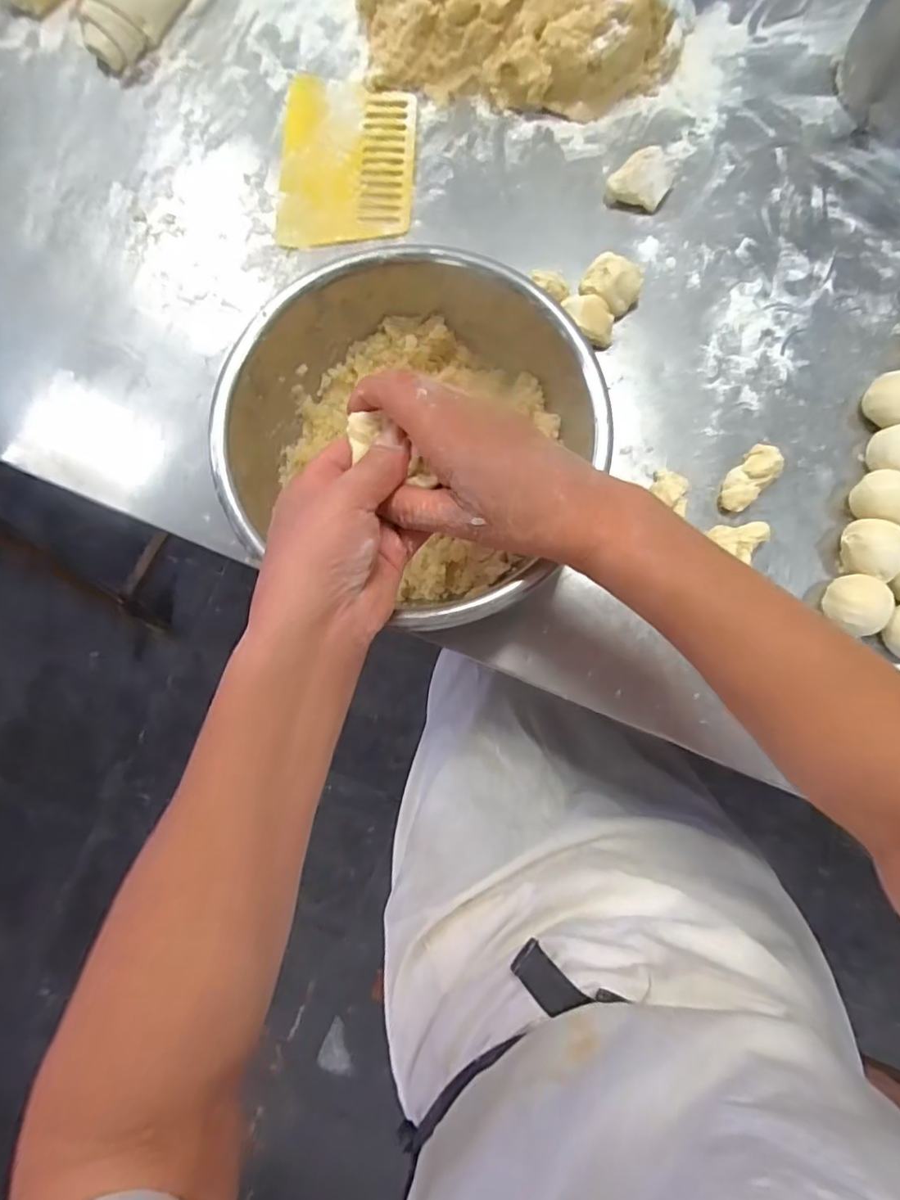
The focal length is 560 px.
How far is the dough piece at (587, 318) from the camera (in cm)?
46.9
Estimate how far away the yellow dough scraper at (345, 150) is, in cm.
50.0
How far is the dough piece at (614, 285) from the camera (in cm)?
47.1
